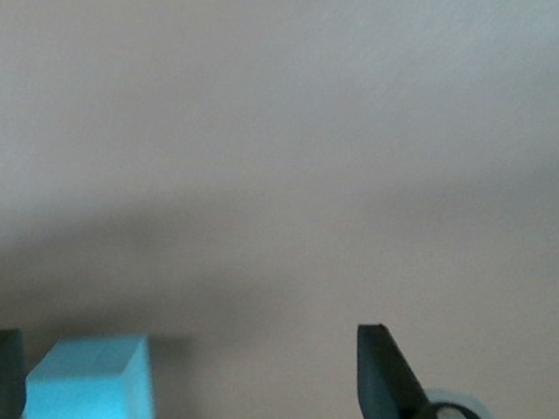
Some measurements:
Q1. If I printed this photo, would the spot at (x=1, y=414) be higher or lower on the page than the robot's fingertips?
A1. In the photo, the spot at (x=1, y=414) appears lower than the robot's fingertips.

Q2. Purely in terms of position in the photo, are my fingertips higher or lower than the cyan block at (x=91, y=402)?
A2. In the photo, the fingertips appear higher than the cyan block at (x=91, y=402).

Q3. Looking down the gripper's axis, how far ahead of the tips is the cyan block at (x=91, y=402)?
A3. Around 5.3in to go.

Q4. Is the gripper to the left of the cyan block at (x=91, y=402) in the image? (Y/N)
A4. N

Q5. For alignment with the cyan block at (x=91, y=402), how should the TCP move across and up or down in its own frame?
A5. The gripper should go 2.5in to the left and 4.2in down.

